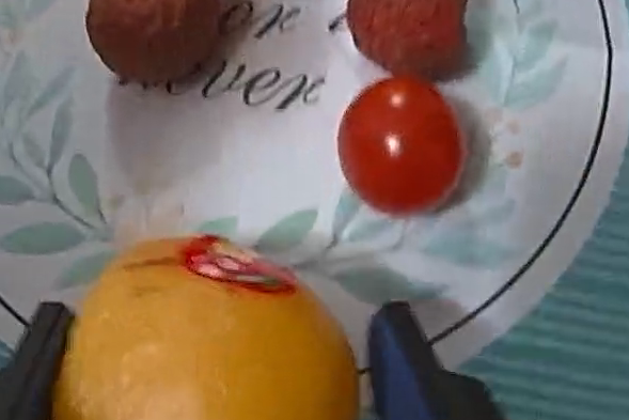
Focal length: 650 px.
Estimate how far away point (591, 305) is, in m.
0.121
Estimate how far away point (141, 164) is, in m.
0.159
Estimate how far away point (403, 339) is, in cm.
10.4
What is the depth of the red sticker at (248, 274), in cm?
10.9
